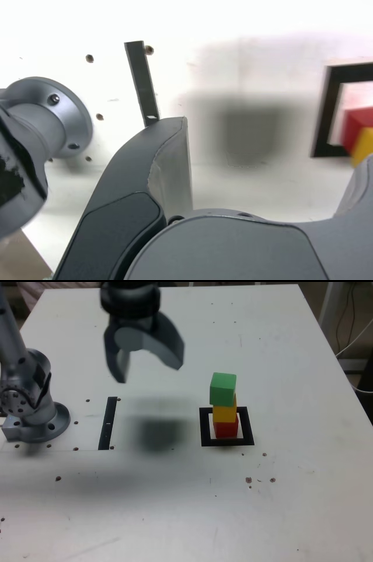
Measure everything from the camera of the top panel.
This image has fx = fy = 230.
lens-to-red cube seen at (356, 125) distance: 8.4 inches.
Distance (the red cube seen at (356, 125), the surface at (62, 148)): 12.5 inches.
range to the surface at (126, 223): 2.6 inches.
